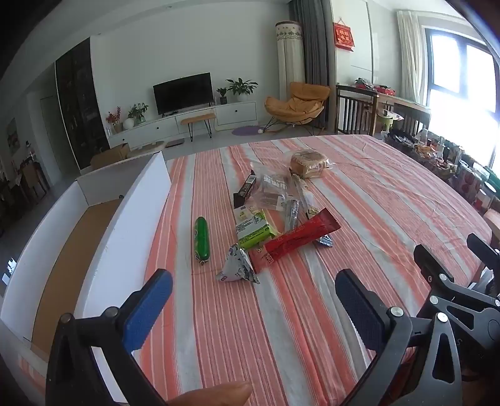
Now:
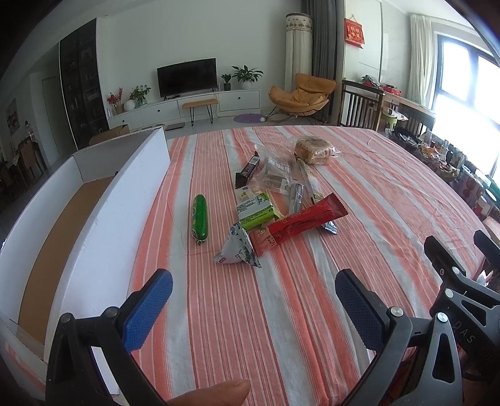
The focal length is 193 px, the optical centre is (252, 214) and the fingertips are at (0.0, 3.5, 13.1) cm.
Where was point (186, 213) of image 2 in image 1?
[188, 235]
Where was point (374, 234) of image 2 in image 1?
[369, 244]
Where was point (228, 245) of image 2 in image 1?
[227, 264]
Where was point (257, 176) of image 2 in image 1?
[254, 195]
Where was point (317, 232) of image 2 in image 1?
[313, 246]
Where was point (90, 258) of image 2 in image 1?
[103, 282]
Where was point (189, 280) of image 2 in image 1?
[194, 298]
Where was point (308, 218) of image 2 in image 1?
[302, 234]
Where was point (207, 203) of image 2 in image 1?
[207, 224]
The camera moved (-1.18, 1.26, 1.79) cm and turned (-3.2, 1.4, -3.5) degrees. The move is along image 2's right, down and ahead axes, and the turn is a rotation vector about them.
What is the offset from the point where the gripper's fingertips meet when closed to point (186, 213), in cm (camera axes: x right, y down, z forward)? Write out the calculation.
In image 1: (188, 235)
Lens distortion: small
With the camera's turn undone = (188, 235) rotated by (3.2, -1.4, 3.5) degrees = (182, 220)
Parallax in y = 220 − 213 = 7 px, too small to triangulate
Depth ≈ 31.0 cm
Right of the camera ≈ -11.1 cm
Down from the camera ≈ -0.2 cm
Offset = (right, down, depth) − fingertips = (-11.1, -0.2, 31.0) − (0.0, 3.5, 13.1) = (-11.1, -3.7, 17.9) cm
Between the fingers? no
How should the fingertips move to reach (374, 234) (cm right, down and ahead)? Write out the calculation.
In image 1: (369, 244)
Lens distortion: too large to triangulate
Depth ≈ 26.8 cm
Right of the camera ≈ 19.8 cm
Down from the camera ≈ 3.3 cm
Offset = (right, down, depth) − fingertips = (19.8, 3.3, 26.8) − (0.0, 3.5, 13.1) = (19.8, -0.2, 13.7) cm
Between the fingers? no
